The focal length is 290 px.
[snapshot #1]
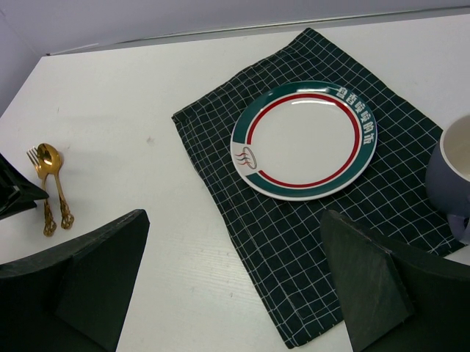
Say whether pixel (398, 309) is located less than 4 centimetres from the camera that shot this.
no
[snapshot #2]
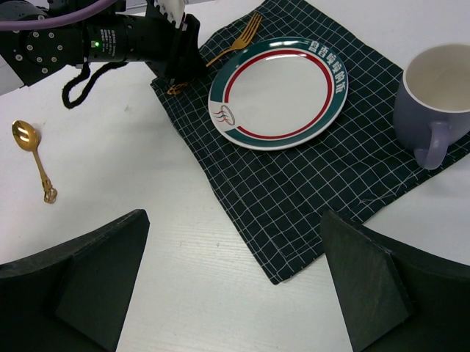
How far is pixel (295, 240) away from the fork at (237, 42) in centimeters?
34.8
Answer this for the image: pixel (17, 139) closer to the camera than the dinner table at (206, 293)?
no
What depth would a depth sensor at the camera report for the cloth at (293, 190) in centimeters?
36.6
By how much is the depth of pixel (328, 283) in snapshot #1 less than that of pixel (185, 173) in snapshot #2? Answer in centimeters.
10.1
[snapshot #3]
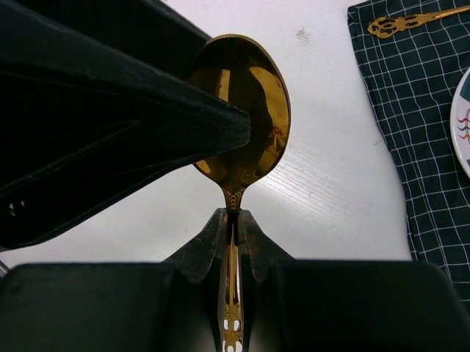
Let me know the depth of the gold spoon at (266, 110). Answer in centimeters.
10.8
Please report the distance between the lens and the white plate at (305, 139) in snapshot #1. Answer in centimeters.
41.4
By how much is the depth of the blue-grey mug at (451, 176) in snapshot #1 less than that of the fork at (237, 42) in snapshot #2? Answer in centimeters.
24.3
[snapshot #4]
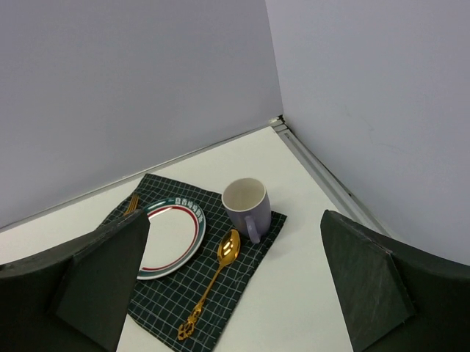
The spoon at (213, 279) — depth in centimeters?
51.0
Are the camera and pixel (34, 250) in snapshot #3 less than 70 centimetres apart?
yes
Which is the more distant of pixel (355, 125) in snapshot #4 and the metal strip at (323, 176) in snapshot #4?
metal strip at (323, 176) in snapshot #4
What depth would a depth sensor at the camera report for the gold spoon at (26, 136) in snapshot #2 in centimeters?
53.5
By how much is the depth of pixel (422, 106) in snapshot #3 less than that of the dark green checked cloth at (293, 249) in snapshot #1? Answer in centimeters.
5.9
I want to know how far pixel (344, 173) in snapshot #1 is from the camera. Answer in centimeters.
36.7
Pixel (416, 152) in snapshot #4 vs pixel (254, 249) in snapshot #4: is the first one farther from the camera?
no
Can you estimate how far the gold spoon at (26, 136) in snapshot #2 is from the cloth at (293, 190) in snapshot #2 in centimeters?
50.2
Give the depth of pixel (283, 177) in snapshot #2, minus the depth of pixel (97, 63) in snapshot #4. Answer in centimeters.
-25.9
